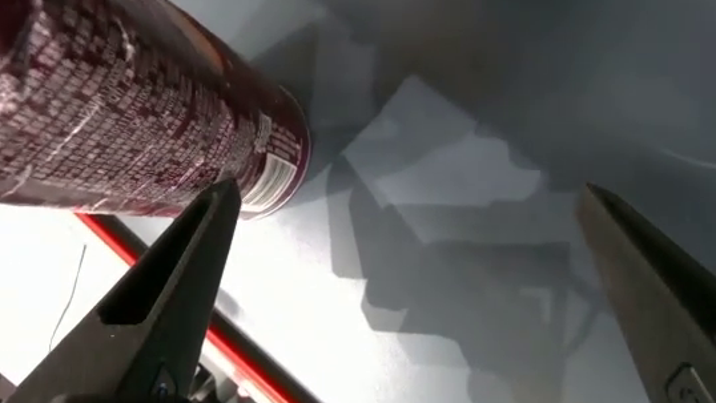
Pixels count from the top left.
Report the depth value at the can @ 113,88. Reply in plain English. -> About 8.5 centimeters.
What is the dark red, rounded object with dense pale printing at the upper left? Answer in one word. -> Can
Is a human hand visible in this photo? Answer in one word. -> No
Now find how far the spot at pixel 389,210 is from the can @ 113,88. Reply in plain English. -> That's roughly 13.2 centimeters.
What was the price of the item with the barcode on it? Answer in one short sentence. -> I can't tell its price from the photo.
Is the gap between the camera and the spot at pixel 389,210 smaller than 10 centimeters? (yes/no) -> No
